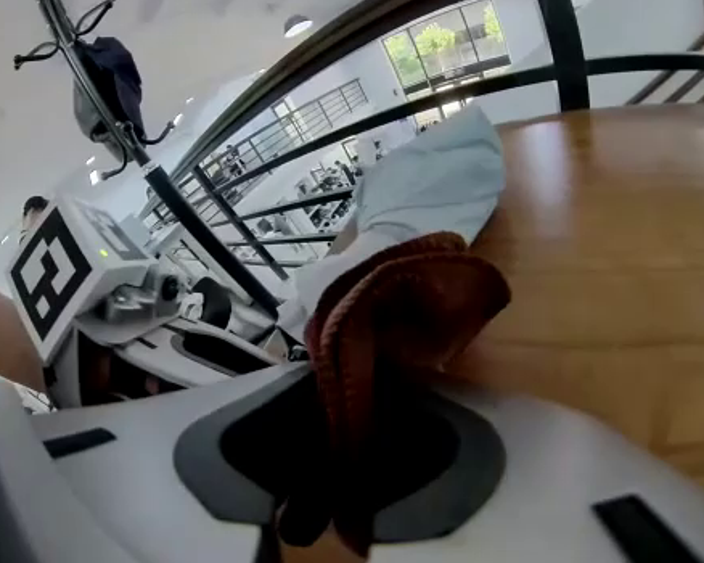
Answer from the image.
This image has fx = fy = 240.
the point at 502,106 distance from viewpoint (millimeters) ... 365
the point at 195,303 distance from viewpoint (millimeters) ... 1032
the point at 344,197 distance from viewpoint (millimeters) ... 749
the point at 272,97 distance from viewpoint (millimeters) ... 523
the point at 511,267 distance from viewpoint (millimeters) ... 166
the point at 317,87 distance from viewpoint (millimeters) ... 5290
